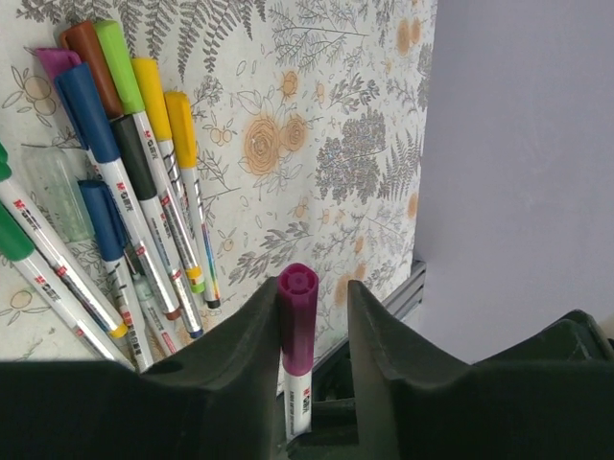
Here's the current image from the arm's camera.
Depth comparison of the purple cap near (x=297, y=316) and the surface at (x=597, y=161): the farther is the surface at (x=597, y=161).
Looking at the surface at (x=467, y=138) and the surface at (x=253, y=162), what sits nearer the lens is the surface at (x=253, y=162).
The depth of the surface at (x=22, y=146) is 7.0 inches.
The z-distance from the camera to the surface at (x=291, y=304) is 4.9 inches.
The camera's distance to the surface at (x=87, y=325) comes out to 8.2 inches.
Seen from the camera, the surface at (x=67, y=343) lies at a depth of 8.3 inches.
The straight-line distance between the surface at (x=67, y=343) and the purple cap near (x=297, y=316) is 5.9 inches.
